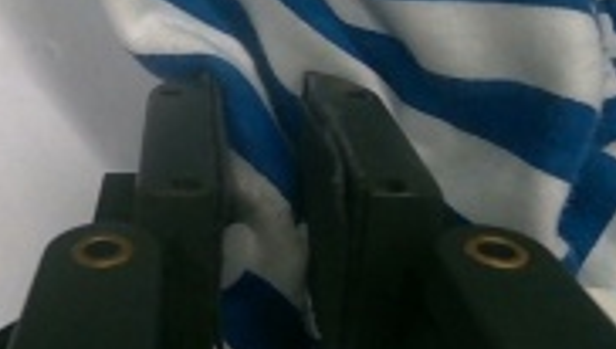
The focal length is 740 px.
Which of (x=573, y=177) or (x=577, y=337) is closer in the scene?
(x=577, y=337)

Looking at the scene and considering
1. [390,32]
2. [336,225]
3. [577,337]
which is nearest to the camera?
[577,337]

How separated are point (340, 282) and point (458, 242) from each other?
0.045 ft

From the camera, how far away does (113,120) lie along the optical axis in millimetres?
119

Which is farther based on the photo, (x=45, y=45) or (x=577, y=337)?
(x=45, y=45)

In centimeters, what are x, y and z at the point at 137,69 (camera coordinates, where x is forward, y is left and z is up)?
(12.2, 2.9, 1.8)

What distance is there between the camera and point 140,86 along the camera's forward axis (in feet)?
0.40

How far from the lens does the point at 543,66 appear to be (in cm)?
9.8

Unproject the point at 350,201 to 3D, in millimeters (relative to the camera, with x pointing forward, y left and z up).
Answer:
(81, -4, -3)

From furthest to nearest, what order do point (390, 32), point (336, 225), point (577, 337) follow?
1. point (390, 32)
2. point (336, 225)
3. point (577, 337)

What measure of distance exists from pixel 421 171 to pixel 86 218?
5.8 centimetres

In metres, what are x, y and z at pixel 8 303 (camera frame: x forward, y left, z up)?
(0.108, 0.045, -0.020)

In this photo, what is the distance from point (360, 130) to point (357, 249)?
0.051 ft

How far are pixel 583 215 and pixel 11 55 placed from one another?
0.09m

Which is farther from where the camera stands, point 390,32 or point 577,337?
point 390,32

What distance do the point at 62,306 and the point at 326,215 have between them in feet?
0.12

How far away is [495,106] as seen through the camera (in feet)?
0.33

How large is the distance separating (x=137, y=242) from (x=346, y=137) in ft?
0.10

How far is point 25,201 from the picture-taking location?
0.11 meters

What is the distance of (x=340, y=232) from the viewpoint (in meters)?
0.08

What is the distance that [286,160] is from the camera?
100 millimetres

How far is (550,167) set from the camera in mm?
101

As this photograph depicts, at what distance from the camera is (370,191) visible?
0.08m
